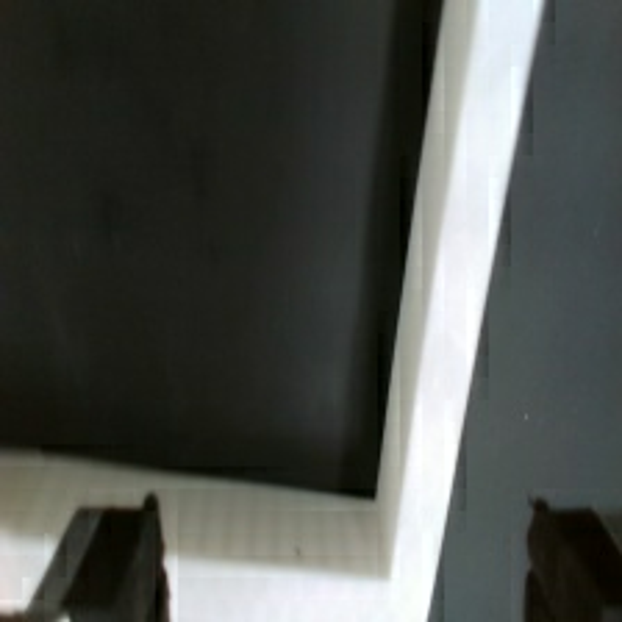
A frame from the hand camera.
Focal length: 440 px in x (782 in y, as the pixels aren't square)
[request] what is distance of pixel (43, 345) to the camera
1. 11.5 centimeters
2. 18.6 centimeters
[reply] 2
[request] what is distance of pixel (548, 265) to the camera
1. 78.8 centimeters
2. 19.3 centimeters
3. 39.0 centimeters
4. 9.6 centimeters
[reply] 2
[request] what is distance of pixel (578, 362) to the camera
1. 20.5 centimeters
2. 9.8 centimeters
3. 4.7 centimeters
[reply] 1
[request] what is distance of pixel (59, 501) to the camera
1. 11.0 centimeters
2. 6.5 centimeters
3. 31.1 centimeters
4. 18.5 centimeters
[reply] 4
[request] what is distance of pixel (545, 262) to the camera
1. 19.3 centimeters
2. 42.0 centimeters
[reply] 1
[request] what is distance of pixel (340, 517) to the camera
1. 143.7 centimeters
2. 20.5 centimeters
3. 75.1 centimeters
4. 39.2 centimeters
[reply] 2
